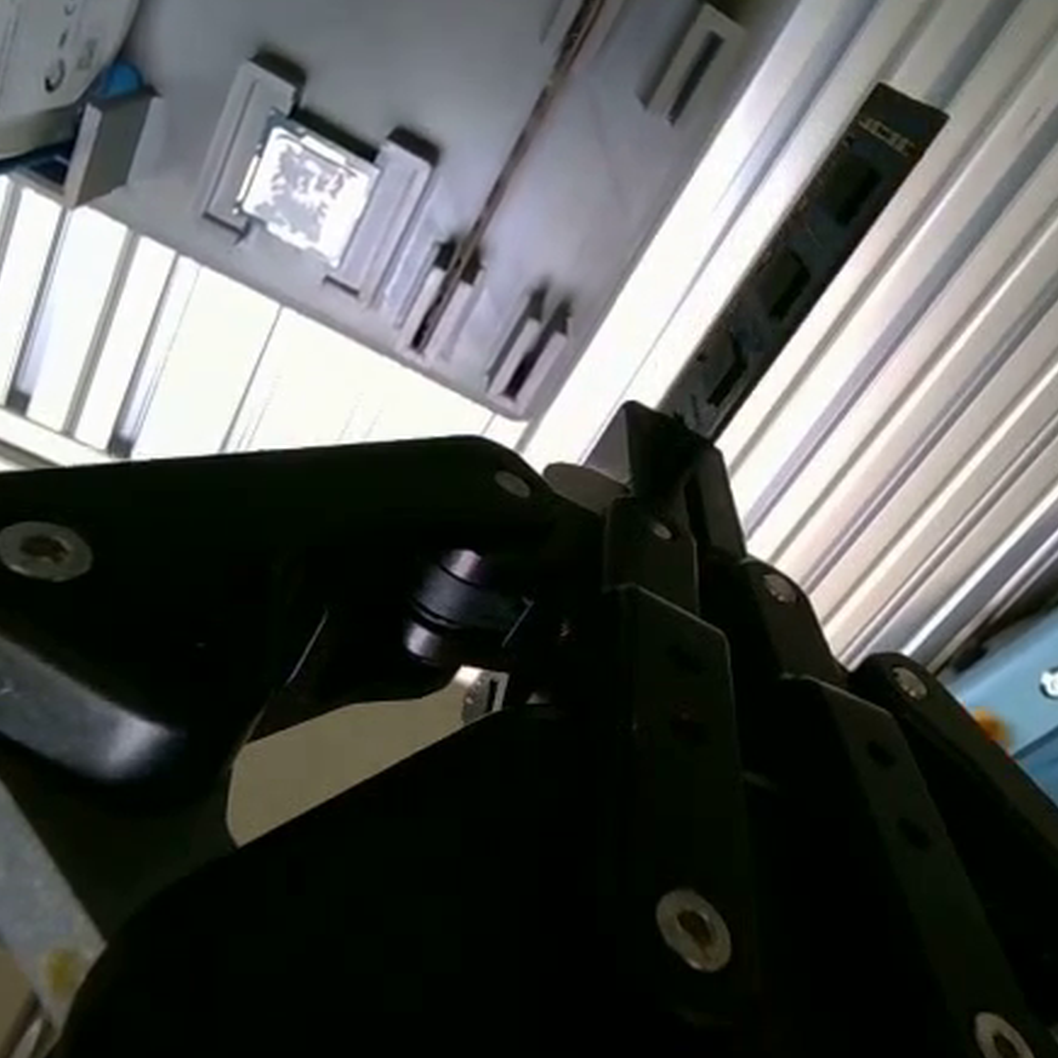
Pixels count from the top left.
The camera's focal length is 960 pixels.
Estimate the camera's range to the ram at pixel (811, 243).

Roughly 14.1 centimetres

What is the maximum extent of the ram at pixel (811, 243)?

Roughly 5.7 centimetres

